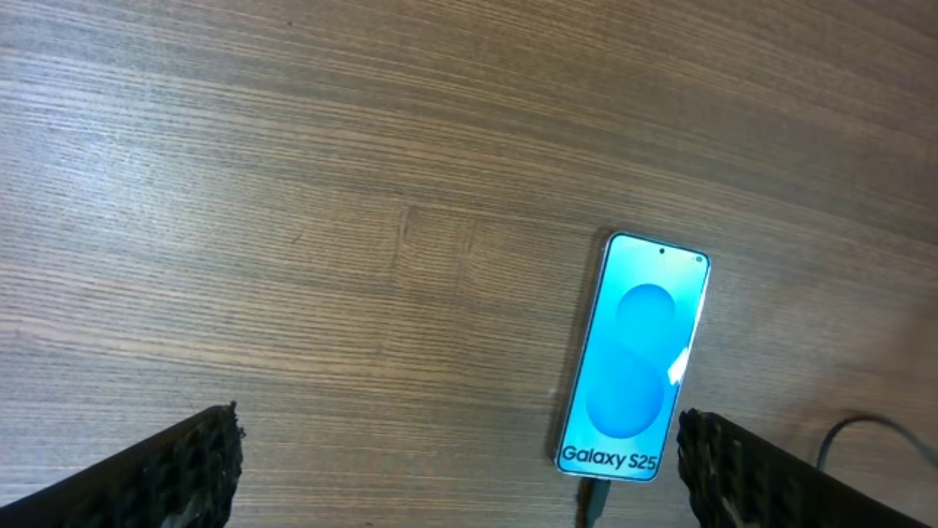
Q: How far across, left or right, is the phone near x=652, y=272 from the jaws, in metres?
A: right: 0.11
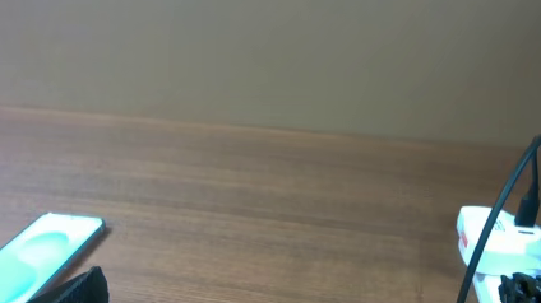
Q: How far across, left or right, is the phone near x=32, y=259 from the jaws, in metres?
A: left: 0.24
